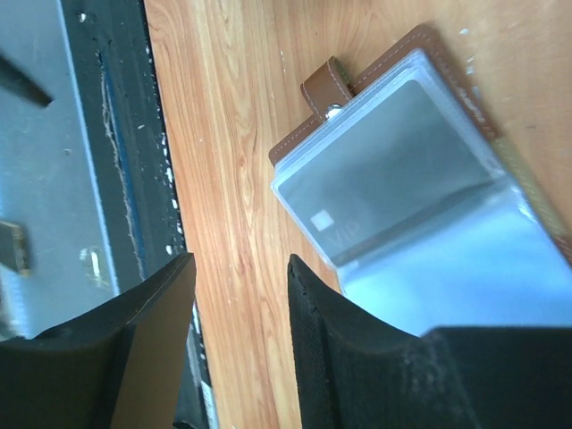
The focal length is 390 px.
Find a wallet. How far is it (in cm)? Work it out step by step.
Location: (407, 191)
Endpoints: (339, 281), (523, 161)
Apparent size = √((523 - 339)² + (281 - 161)²) = 220 px
True size ≈ 9.7 cm
Depth = focal length · true size / apparent size = 390 · 9.7 / 220 = 17.2 cm
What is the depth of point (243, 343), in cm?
28.2
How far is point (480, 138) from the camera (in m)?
0.149
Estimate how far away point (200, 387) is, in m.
0.331
